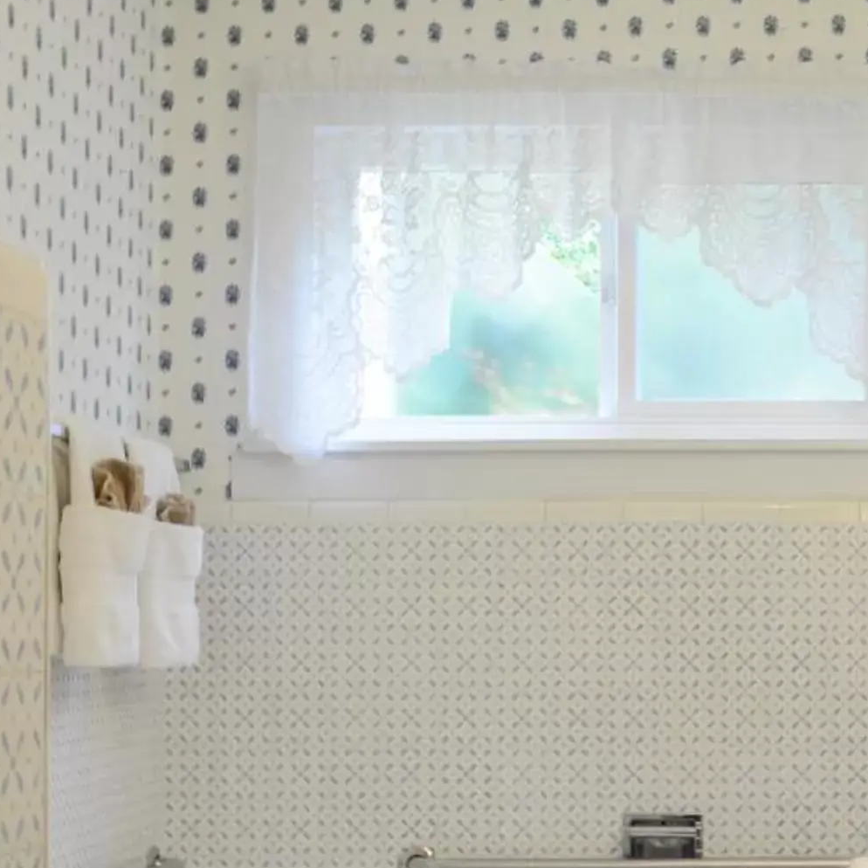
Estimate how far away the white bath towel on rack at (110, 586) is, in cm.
333.6
